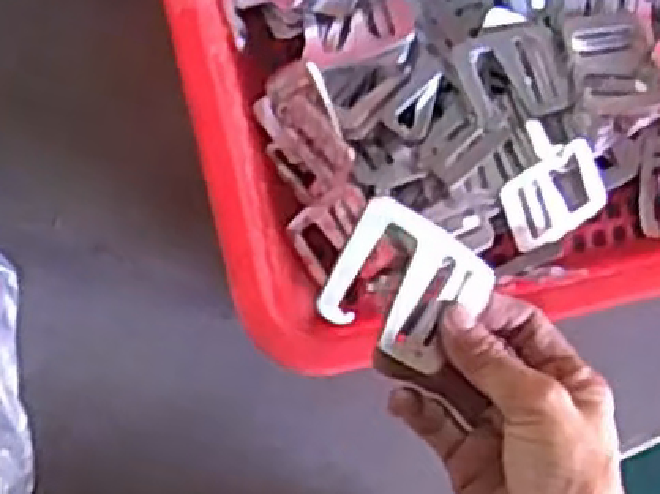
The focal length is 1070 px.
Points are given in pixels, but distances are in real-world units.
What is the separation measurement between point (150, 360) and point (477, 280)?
0.876 feet

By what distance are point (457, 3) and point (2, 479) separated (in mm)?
357

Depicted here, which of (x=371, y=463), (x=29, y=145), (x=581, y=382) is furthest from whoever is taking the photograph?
(x=29, y=145)

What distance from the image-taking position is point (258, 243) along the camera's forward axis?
53.2 cm

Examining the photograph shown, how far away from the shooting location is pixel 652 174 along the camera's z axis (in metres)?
0.63

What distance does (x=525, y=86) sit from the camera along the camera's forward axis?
0.60 meters

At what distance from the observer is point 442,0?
24.69 inches

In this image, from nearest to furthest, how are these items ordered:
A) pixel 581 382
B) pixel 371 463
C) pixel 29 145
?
1. pixel 581 382
2. pixel 371 463
3. pixel 29 145

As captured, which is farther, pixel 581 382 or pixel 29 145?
pixel 29 145

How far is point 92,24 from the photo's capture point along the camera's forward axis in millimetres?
665

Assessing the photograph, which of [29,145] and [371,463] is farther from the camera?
[29,145]

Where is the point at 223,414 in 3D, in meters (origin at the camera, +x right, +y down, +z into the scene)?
(-0.061, 0.096, 0.618)

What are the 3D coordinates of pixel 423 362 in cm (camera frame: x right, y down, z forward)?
(3.7, 4.6, 42.2)

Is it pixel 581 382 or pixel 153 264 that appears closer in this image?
pixel 581 382

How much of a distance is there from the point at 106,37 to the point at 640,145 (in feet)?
1.06

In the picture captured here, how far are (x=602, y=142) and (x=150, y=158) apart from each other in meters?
0.27

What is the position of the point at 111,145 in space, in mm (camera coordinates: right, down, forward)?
(-128, -59, 659)

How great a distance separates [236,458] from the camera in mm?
616

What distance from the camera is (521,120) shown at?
1.969ft

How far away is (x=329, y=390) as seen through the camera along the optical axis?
0.60 meters

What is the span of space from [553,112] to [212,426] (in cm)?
26.6

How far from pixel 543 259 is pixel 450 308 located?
0.22m

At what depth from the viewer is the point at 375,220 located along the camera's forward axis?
409mm
